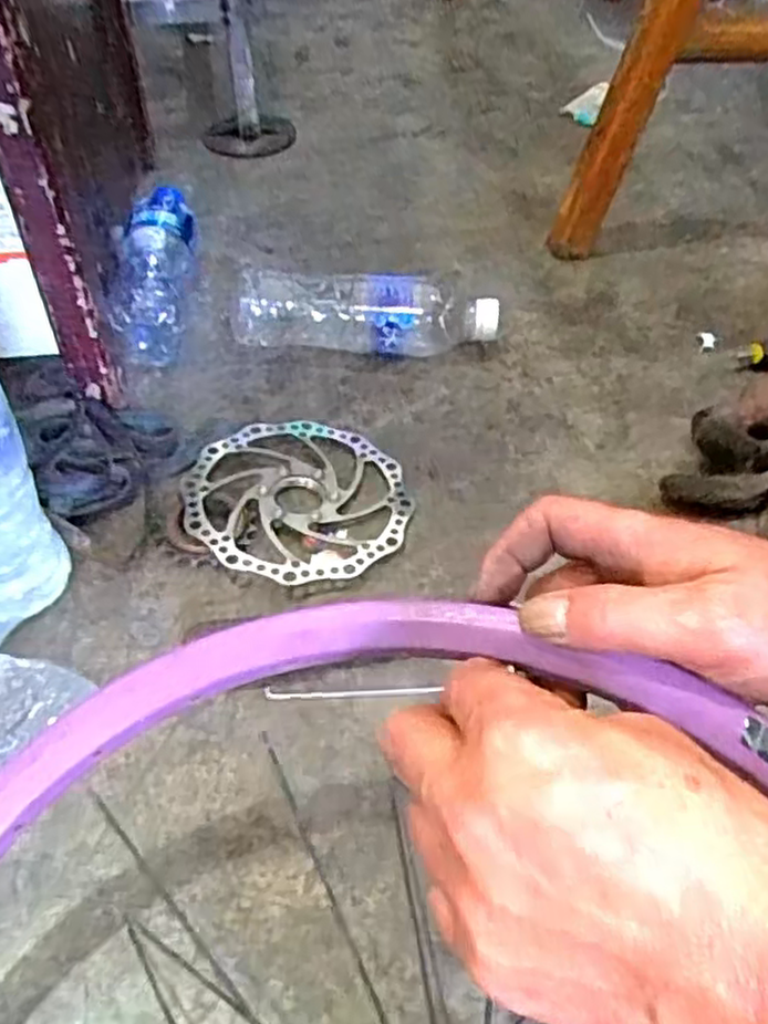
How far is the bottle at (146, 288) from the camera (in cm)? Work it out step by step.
Edges: (170, 185), (135, 365)
Real span ≈ 15.8 cm
Span in pixels = √((170 − 135)² + (365 − 185)²) = 183 px
Focal length ≈ 810 px
Distance = focal length × real span ÷ span in pixels = 810 × 15.8 ÷ 183 = 69.9 cm
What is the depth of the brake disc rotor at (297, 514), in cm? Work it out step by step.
Edges: (181, 504), (413, 504)
Real span ≈ 15.9 cm
Span in pixels = 413 − 181 = 232 px
Distance = focal length × real span ÷ span in pixels = 810 × 15.9 ÷ 232 = 55.5 cm
